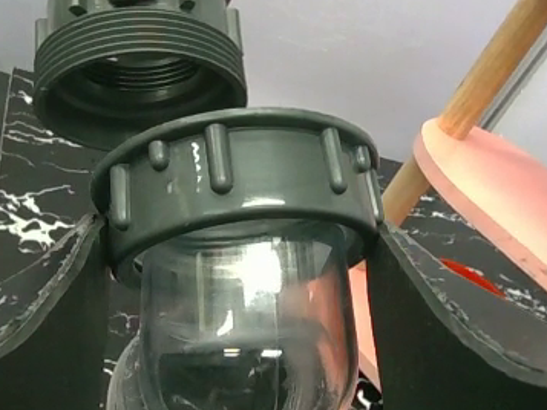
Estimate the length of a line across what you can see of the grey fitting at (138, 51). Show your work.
Physical size ≈ 5.2 cm
Edge pixels: (35, 56), (242, 47)
Size in the image = √((242 − 35)² + (56 − 47)²) = 207 px
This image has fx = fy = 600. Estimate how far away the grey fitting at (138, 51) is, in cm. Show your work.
Distance = focal length × physical size ÷ size in the image = 600 × 5.2 ÷ 207 = 15.1 cm
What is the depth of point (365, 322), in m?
0.535
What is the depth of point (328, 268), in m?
0.122
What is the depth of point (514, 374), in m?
0.068
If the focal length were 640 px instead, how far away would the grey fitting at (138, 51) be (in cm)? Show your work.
Distance = focal length × physical size ÷ size in the image = 640 × 5.2 ÷ 207 = 16.1 cm
